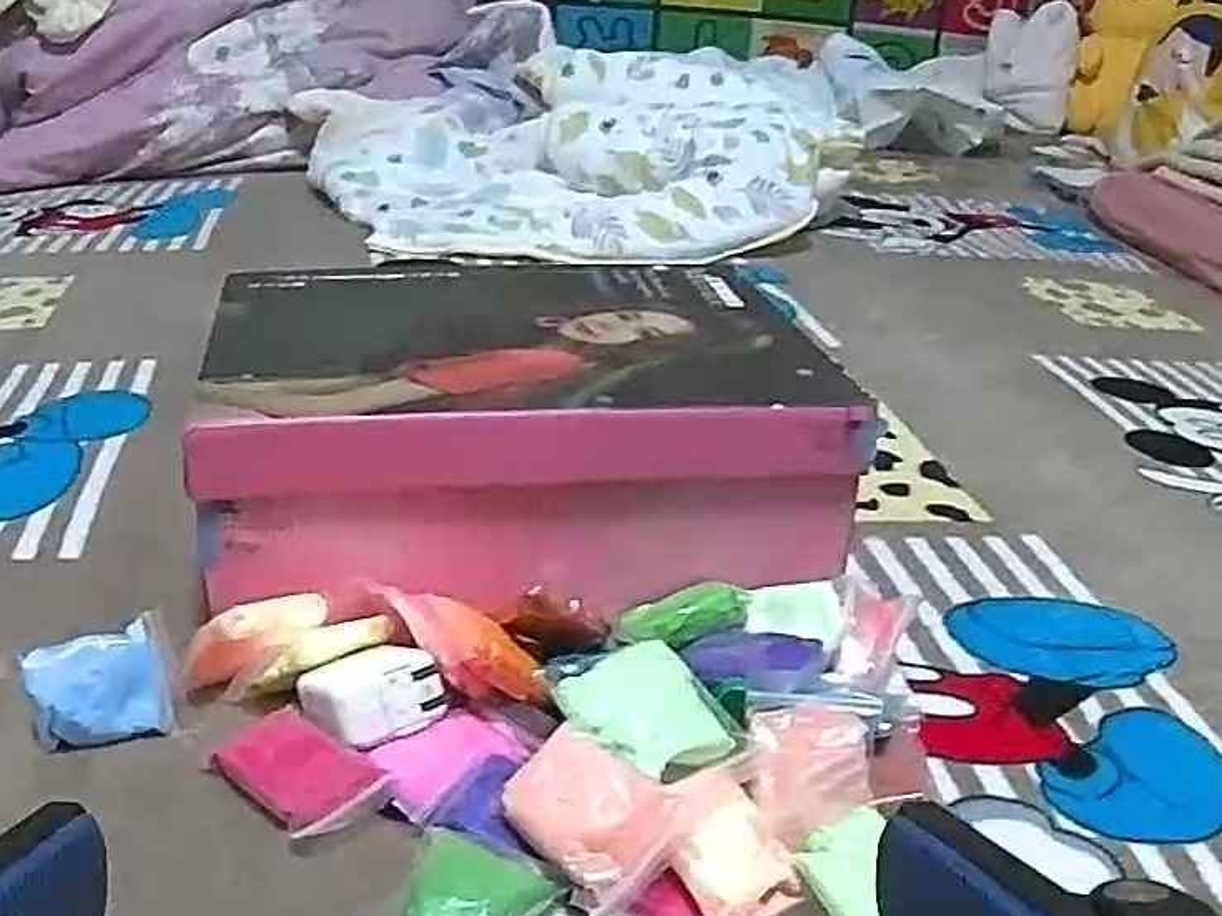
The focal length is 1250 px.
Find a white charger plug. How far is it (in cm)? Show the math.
Pixel: (374, 699)
Edge pixels: (313, 719), (441, 672)
Size in pixels = √((441 − 313)² + (719 − 672)²) = 136 px
True size ≈ 5.1 cm
Distance from the camera = focal length × true size ÷ size in pixels = 1250 × 5.1 ÷ 136 = 46.9 cm
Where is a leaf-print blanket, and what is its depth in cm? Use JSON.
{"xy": [587, 158], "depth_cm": 120.8}
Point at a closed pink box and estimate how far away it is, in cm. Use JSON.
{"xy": [521, 474], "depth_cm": 49.8}
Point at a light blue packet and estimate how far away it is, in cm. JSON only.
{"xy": [95, 689], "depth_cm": 44.6}
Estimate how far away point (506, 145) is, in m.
1.329
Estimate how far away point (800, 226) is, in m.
1.131
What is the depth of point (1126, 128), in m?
1.693
